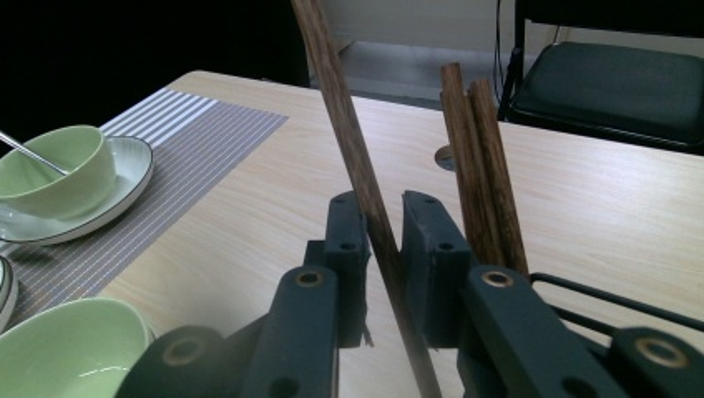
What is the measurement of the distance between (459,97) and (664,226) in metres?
0.302

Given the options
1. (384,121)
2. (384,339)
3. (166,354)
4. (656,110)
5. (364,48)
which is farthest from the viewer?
(364,48)

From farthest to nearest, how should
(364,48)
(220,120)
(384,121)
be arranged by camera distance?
1. (364,48)
2. (220,120)
3. (384,121)

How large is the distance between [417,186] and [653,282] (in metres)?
0.212

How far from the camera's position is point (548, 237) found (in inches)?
12.55

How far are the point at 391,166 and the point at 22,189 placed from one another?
1.393 feet

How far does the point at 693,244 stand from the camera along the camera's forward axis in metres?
0.295

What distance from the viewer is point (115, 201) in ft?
1.392

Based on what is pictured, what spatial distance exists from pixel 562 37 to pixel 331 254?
1540 mm

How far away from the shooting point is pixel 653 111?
76.5cm

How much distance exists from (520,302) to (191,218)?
39.6 centimetres

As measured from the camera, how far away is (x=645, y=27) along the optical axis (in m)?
0.662

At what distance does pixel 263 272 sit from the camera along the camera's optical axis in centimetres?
33.6

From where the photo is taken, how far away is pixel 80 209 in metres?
0.401

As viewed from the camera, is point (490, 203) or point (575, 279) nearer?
point (490, 203)

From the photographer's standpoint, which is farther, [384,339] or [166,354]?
[384,339]

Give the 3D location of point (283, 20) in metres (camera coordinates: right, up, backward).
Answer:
(-0.271, 0.709, -1.436)

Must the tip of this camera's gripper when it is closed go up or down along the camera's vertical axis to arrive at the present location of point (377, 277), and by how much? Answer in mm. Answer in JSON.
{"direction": "down", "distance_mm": 63}

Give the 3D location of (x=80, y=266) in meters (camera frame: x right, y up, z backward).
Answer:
(-0.282, -0.071, -0.373)

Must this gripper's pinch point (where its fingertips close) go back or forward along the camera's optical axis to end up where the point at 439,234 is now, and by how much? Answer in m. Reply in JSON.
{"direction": "back", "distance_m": 0.031}

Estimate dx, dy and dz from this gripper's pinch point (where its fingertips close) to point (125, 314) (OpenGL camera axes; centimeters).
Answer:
(-15.9, -7.1, -12.5)

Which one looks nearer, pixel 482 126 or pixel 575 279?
pixel 482 126

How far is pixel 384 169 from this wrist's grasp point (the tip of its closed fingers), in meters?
0.306

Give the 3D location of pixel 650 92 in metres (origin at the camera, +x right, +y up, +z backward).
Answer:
(0.680, 0.241, -0.814)

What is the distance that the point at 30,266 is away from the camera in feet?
1.258

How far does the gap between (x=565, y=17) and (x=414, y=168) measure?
0.571 meters

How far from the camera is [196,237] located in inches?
14.94
